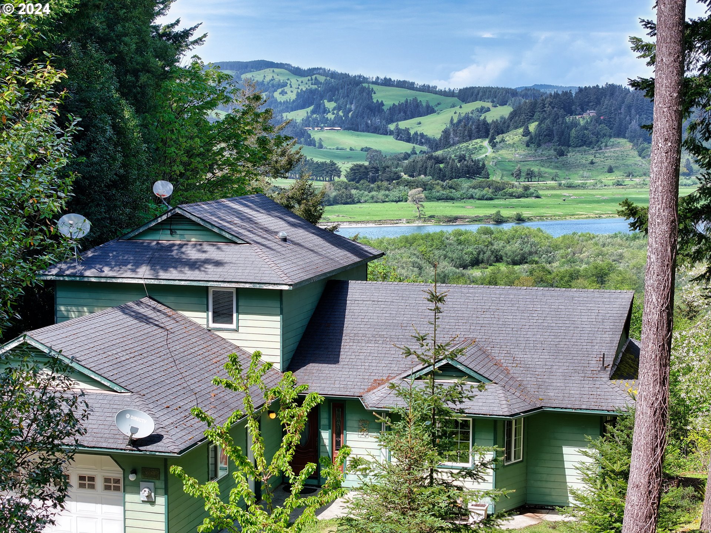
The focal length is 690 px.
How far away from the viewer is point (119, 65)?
30125 millimetres

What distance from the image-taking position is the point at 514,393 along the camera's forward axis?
623 inches

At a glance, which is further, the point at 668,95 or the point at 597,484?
the point at 597,484

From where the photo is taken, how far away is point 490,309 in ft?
59.5

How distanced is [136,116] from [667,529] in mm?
24220

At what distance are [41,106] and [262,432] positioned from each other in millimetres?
9128

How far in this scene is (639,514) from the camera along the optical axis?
9492mm

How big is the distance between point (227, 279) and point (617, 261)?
213 feet

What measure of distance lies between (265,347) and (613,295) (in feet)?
29.4

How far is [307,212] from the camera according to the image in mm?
44375

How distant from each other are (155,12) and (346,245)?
24490mm

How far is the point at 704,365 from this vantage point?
18625 mm

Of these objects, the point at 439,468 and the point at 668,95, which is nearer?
the point at 668,95

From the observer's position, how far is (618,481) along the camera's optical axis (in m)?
11.9

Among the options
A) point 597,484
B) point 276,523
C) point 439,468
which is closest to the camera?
point 276,523

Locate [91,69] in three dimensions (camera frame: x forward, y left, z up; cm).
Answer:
(2553, 978, 731)

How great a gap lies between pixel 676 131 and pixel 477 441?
8619 millimetres

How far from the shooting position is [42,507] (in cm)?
894

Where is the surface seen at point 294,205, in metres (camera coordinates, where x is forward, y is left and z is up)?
(45.41, 4.03, 4.03)

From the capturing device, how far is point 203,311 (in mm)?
17219

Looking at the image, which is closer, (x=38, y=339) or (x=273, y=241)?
(x=38, y=339)

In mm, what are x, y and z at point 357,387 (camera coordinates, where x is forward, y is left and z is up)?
(16406, -40, -2883)

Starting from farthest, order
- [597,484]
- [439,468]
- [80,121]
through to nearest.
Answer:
[80,121], [439,468], [597,484]
